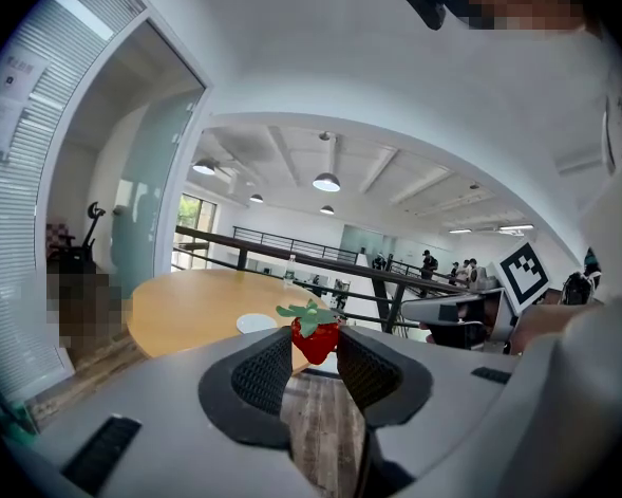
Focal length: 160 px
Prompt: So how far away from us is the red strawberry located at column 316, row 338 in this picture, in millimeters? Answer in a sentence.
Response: Seen from the camera, the red strawberry located at column 316, row 338 lies at a depth of 95 millimeters.

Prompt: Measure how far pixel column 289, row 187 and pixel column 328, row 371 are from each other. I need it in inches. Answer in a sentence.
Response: The real-world distance between pixel column 289, row 187 and pixel column 328, row 371 is approximately 267.8 inches.

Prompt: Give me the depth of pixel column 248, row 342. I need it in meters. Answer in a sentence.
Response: Pixel column 248, row 342 has a depth from the camera of 0.070 meters.

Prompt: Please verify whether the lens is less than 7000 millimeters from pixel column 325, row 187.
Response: yes

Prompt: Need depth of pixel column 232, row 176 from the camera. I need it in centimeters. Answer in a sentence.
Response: The distance between the lens and pixel column 232, row 176 is 416.0 centimeters.

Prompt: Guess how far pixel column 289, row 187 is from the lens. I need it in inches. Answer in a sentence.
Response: Pixel column 289, row 187 has a depth from the camera of 264.2 inches.

